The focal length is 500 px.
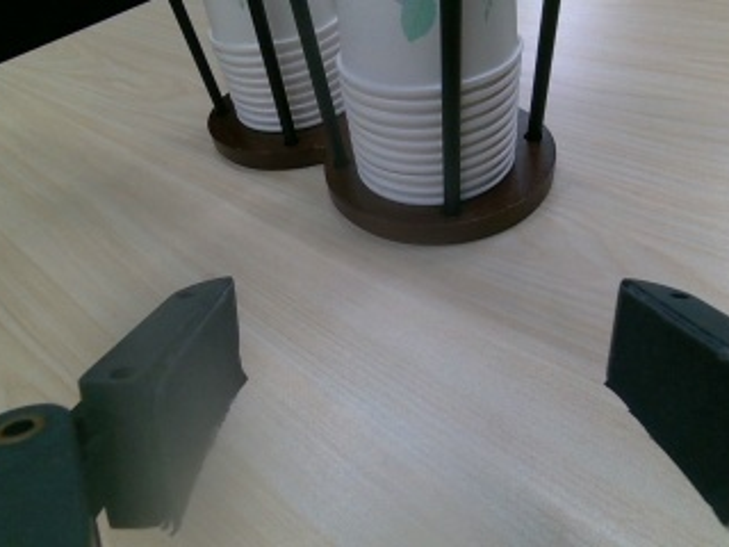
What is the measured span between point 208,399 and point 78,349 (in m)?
0.143

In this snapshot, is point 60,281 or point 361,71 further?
point 60,281

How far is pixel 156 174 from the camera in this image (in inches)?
10.94

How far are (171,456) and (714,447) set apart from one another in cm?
7.8

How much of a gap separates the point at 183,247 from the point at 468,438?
15.4 cm

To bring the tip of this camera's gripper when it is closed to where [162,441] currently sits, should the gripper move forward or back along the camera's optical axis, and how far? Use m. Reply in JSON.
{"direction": "back", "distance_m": 0.045}

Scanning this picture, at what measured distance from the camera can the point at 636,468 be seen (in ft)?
0.439

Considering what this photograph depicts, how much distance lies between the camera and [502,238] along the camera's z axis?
20.2 centimetres

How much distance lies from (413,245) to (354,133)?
0.053 meters

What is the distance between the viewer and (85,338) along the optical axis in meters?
0.200

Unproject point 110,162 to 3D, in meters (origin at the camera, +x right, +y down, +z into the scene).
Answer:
(-0.149, -0.065, 0.295)

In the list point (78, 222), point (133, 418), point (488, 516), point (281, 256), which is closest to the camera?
point (133, 418)

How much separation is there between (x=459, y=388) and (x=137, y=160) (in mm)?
233

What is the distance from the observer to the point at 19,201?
11.06 inches

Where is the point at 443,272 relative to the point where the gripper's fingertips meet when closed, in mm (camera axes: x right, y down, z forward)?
(19, -7, 83)

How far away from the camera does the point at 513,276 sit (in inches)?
7.39

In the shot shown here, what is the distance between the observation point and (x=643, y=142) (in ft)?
0.761

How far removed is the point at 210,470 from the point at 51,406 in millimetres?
99

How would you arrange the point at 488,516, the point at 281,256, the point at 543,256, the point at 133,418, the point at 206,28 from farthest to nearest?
the point at 206,28 → the point at 281,256 → the point at 543,256 → the point at 488,516 → the point at 133,418

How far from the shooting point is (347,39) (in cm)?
17.8

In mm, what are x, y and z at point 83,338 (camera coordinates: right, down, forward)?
(-112, 26, 200)

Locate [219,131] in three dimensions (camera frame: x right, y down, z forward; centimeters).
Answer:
(-8.1, -8.0, 28.1)

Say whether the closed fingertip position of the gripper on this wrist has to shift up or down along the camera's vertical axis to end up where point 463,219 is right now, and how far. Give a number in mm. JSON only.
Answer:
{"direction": "up", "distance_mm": 28}

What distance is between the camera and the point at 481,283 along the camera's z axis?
0.188 m

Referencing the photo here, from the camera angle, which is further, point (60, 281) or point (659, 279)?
point (60, 281)

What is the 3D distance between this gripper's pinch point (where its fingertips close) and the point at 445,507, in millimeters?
63

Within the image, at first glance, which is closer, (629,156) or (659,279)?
(659,279)
